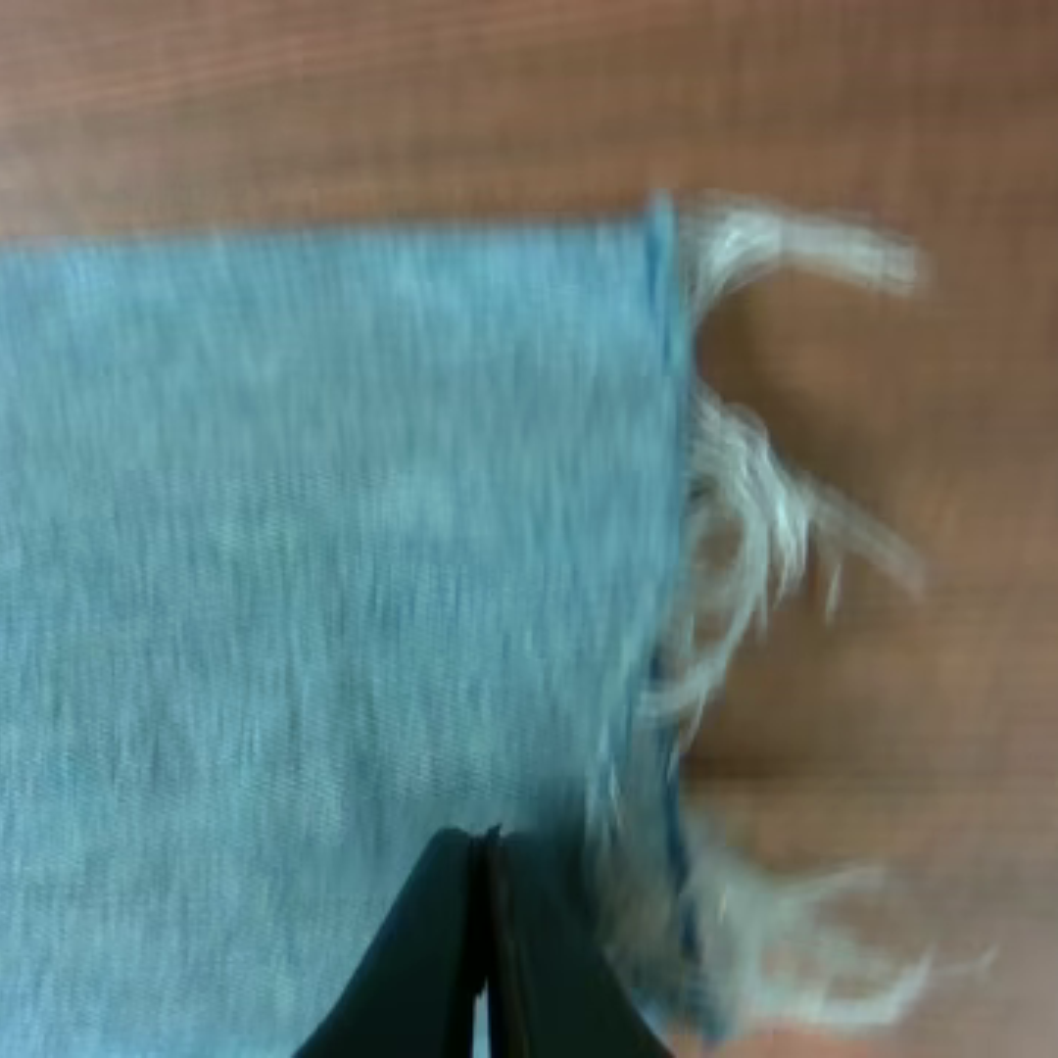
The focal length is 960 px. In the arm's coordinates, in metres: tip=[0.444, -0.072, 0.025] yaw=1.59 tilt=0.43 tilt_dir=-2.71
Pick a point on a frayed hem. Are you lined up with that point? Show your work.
Frayed hem: at (771, 530)
Spot straight below the gripper: (526, 780)
Gap right in the picture ≈ 0.031 m
Gap up in the picture ≈ 0.033 m
Picture right, in the arm's axes = (cos(yaw), sin(yaw)) = (cos(1.59), sin(1.59)) = (-0.019, 1.000)
Picture up, in the arm's axes = (-sin(yaw), cos(yaw)) = (-1.000, -0.019)
Move = gap right × picture right + gap up × picture up = 0.031 × (-0.019, 1.000) + 0.033 × (-1.000, -0.019) = (-0.034, 0.030) m
Goal = tip + move = (0.444, -0.072) + (-0.034, 0.030) = (0.410, -0.042) m
Distance to move = √((-0.034)² + 0.030²) = 0.045 m
Lined up (within 0.02 m)? 0.045 ≥ 0.02, so no
